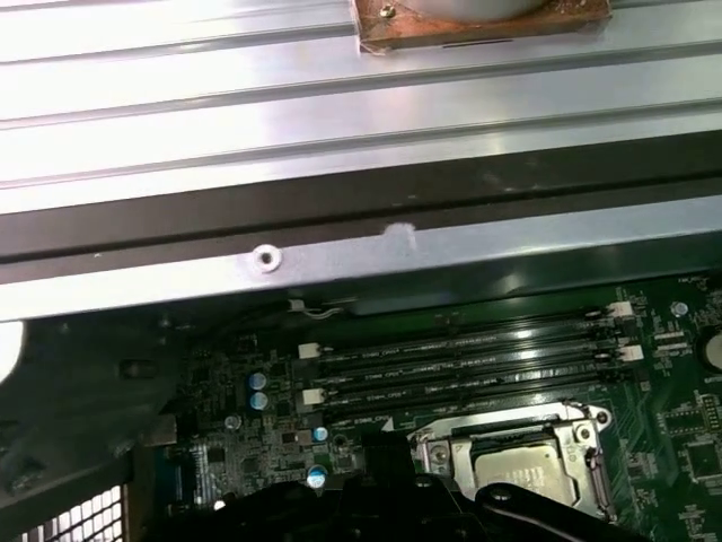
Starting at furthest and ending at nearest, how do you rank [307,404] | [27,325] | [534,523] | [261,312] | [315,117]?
[315,117]
[307,404]
[261,312]
[534,523]
[27,325]

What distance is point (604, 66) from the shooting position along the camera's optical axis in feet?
0.902

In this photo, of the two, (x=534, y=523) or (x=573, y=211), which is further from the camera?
(x=534, y=523)

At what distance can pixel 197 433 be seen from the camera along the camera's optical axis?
21.1 cm

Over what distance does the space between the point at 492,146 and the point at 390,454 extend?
0.653ft

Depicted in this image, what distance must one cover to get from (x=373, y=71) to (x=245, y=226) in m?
0.230

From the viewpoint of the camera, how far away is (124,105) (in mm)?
266

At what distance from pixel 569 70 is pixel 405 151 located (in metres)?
0.116

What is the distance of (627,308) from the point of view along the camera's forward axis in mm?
206

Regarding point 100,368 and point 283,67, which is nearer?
point 100,368

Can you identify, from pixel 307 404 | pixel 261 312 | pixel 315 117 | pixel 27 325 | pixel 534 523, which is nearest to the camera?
pixel 27 325

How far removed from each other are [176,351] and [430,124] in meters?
0.190

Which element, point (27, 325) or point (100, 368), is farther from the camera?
point (100, 368)

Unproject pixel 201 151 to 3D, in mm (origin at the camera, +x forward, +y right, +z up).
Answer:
(261, -92, 72)

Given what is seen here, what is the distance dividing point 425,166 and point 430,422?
16.3 centimetres

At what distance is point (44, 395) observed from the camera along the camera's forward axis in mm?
95

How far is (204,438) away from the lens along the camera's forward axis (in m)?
0.211

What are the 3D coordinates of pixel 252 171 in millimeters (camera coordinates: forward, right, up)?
(259, -62, 61)

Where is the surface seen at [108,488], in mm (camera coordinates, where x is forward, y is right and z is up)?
(163, -92, -78)

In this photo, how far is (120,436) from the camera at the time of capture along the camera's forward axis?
0.139 meters

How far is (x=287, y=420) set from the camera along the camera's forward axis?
21.3 cm

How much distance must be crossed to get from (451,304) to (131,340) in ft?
0.473

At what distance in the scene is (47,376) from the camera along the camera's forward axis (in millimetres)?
94
